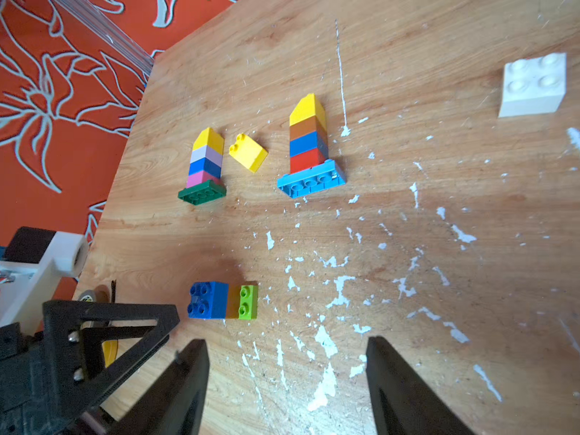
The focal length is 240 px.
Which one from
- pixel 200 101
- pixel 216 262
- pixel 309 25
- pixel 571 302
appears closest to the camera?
pixel 571 302

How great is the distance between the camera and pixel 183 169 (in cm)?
42.8

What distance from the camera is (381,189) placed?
231 millimetres

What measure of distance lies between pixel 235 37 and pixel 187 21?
23.1 centimetres

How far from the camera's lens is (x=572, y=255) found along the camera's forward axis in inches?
6.10

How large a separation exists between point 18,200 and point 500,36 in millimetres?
799

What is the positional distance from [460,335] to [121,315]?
0.237 m

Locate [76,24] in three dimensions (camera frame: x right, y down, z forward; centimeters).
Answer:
(-53.2, -44.9, 58.5)

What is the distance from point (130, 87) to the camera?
683mm

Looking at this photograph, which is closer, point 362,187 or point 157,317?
point 157,317

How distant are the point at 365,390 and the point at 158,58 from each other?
839 mm

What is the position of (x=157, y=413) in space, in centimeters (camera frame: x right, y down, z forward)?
(-3.4, 4.7, 6.4)

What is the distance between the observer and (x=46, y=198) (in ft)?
1.718

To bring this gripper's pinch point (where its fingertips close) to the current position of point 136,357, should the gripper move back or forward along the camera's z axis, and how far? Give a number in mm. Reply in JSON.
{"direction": "forward", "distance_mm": 76}

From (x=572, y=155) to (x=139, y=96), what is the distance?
34.87 inches

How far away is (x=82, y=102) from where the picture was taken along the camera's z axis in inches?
23.21

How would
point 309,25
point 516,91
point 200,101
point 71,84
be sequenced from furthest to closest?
point 71,84
point 200,101
point 309,25
point 516,91

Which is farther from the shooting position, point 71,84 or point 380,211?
point 71,84

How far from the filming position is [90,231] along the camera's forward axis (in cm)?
58.7

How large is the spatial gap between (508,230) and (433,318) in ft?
0.255

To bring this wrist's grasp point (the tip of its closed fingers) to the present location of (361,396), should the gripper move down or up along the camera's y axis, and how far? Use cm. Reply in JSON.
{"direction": "down", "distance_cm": 7.9}

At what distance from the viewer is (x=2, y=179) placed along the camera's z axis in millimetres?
472

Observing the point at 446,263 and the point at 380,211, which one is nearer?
the point at 446,263

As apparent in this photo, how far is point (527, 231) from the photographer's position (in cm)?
16.9

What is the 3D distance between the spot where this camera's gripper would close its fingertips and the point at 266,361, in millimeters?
166

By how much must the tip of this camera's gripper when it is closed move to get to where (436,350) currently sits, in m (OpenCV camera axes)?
(0.104, 0.039, 0.079)

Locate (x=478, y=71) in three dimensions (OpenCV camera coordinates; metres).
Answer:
(0.168, -0.121, 0.216)
